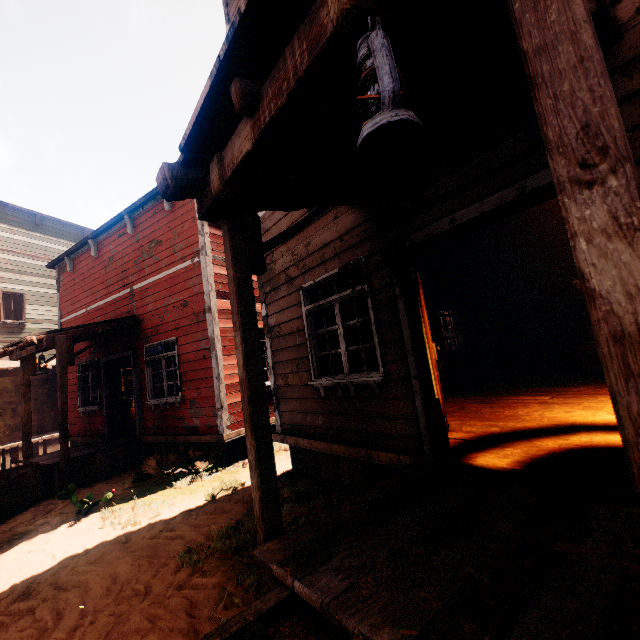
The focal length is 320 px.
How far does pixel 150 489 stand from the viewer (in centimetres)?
607

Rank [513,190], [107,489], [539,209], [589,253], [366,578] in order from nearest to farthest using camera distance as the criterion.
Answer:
[589,253]
[366,578]
[513,190]
[107,489]
[539,209]

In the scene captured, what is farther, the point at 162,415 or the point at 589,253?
the point at 162,415

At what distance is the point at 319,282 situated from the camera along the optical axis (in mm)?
4680

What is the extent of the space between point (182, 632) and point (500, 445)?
3.41 metres

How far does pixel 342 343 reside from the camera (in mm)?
4379

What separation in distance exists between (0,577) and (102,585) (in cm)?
183

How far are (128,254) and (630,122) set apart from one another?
1029 cm

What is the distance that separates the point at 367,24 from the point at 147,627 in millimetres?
4287

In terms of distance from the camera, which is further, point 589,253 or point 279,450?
point 279,450

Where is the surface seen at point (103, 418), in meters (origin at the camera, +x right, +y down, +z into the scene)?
(-6.48, 2.95, 9.58)

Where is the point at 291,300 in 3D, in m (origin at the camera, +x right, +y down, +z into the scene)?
(-0.47, -0.32, 5.26)

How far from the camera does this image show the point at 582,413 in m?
4.23

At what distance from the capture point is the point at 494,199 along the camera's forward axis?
263 cm

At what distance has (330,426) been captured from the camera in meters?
4.58

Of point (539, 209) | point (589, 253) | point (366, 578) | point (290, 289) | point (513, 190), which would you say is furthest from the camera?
point (539, 209)

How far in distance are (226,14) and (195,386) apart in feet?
26.4

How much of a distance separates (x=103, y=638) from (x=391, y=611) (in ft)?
9.20

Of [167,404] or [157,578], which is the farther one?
[167,404]

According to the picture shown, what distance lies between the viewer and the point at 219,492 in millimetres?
5129

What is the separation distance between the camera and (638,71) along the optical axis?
2.04 meters

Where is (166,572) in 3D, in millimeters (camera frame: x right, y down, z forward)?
(-1583, 2605, 3301)

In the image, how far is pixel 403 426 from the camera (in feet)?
11.8
